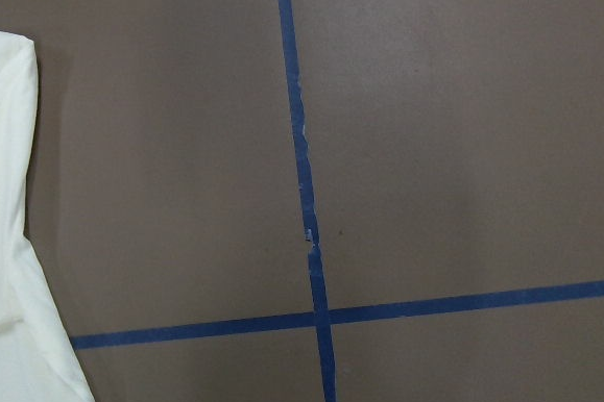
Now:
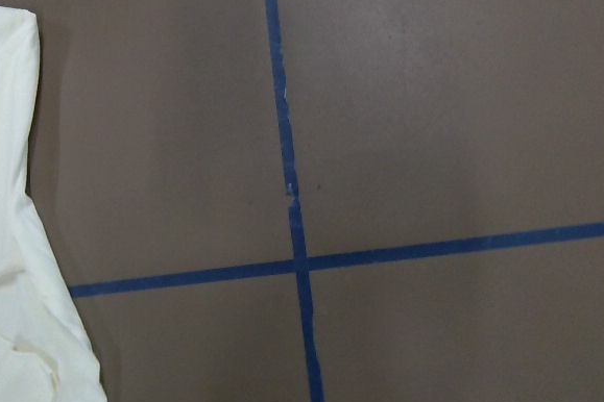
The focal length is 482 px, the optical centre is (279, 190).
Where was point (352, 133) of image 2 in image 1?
[376, 175]
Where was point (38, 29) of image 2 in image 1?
[36, 57]
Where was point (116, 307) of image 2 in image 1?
[122, 361]
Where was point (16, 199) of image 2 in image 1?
[13, 242]
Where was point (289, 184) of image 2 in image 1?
[308, 230]
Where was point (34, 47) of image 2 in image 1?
[32, 76]
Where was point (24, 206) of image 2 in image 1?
[22, 250]
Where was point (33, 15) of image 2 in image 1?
[31, 41]
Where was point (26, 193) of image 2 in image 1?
[24, 235]
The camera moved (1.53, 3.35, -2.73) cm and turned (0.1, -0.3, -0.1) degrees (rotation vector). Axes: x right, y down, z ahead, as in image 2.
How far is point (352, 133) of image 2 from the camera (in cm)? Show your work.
Same point in image 1: (376, 175)
Lens distortion: small
With the camera's turn undone = (376, 175) rotated by (-0.1, 0.3, 0.1) degrees = (379, 176)
Disparity in y = 176 - 133 = 43 px
Pixels from centre = 176 - 190 = -14 px
Depth = (focal length · move down - pixels from centre · move ahead) / disparity = (482 · 3.35 - (-14) · (-2.73)) / 43 = (1614.7 - 38.22) / 43 = 1576.48 / 43 = 36.7 cm
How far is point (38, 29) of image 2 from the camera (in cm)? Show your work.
Same point in image 1: (36, 57)
Lens distortion: small
With the camera's turn undone = (36, 57) rotated by (-0.1, 0.3, 0.1) degrees = (40, 58)
Disparity in y = 58 - 29 = 29 px
Pixels from centre = 58 - 190 = -132 px
Depth = (focal length · move down - pixels from centre · move ahead) / disparity = (482 · 3.35 - (-132) · (-2.73)) / 29 = (1614.7 - 360.36) / 29 = 1254.34 / 29 = 43.3 cm
